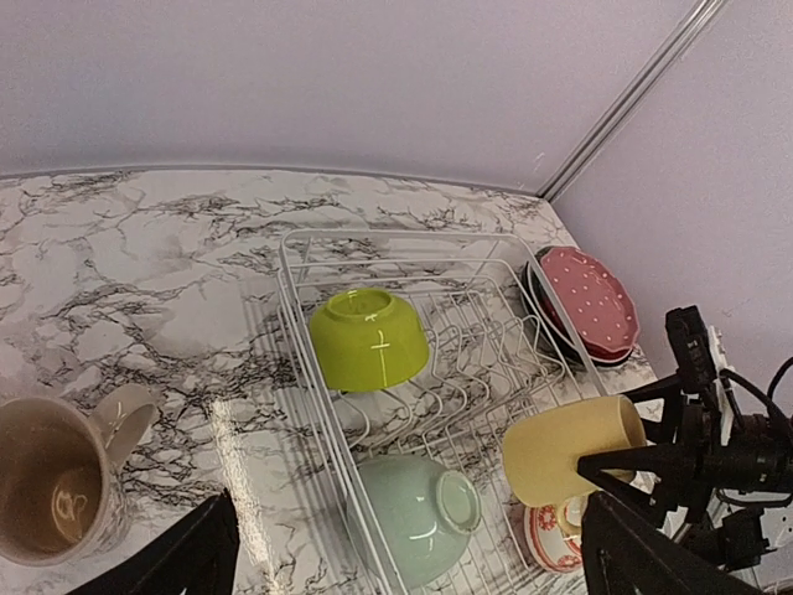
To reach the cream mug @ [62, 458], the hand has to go left.
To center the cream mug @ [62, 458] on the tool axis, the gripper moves 248 mm to the left and 104 mm down.
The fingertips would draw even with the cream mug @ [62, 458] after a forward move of 90 mm.
